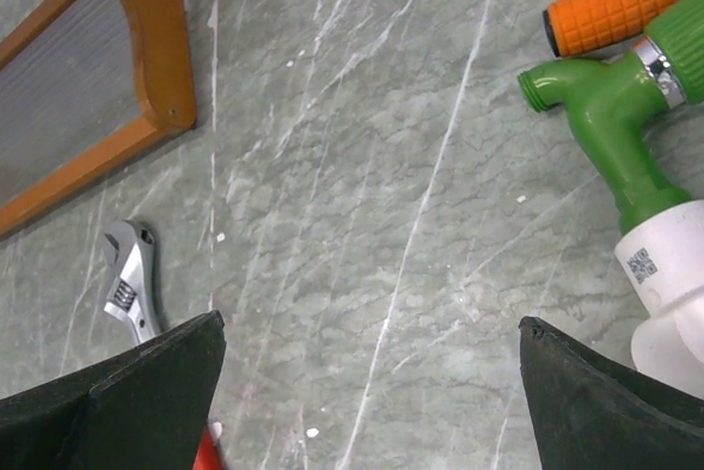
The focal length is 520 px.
<question>Quick check: if the gripper pushes 0.065 meters straight ahead, do the fingertips stop short of the orange handle at column 604, row 12?
Options: Yes | No</question>
<answer>Yes</answer>
<question>To open up space between the gripper and the green nozzle at column 692, row 60, which way should the gripper move sideways?
Options: left | right</question>
<answer>left</answer>
<question>Should the gripper move to the right or to the left in order to pull away from the orange handle at column 604, row 12?
Options: right | left</question>
<answer>left</answer>
